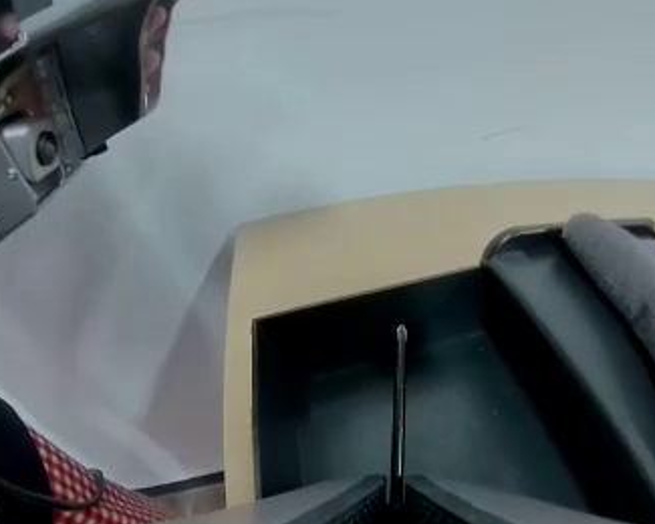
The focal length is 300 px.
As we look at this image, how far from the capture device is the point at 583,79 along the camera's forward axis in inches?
14.09

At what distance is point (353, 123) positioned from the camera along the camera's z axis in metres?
0.385

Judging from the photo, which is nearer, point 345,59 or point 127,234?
point 345,59

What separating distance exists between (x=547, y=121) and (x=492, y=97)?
115 millimetres

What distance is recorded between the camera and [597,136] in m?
0.411

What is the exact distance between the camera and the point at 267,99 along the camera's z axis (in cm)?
35.7

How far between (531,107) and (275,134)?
36.9 centimetres

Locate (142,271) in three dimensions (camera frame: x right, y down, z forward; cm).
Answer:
(-27.7, 0.5, 44.7)

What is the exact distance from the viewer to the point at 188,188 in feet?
1.311

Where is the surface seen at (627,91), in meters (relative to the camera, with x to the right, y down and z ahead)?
(0.503, -0.346, 0.363)

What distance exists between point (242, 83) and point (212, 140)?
0.243 ft

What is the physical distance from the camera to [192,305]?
49.0 cm

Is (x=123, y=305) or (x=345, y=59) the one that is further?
(x=123, y=305)

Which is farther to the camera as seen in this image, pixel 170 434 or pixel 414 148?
pixel 170 434

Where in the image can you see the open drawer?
(335, 387)

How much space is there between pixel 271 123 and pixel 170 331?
1.198ft

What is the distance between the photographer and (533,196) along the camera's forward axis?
40.2 cm

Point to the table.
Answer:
(242,347)

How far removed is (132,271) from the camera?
0.444 metres
